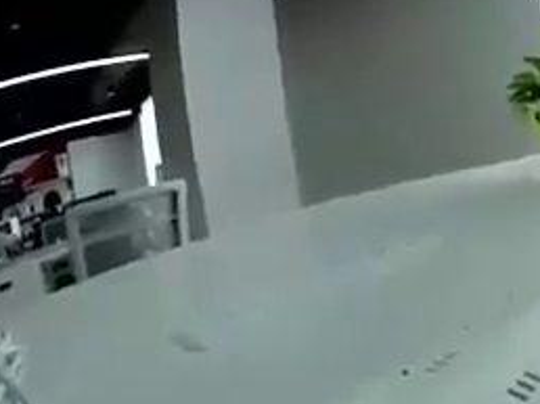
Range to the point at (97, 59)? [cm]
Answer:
453.4 cm
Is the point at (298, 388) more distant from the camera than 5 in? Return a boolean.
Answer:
true
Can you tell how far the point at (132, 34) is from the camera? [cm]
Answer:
427.9 cm
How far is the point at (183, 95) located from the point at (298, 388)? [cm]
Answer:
267.7 cm
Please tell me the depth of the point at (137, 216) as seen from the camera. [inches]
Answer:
58.5 in
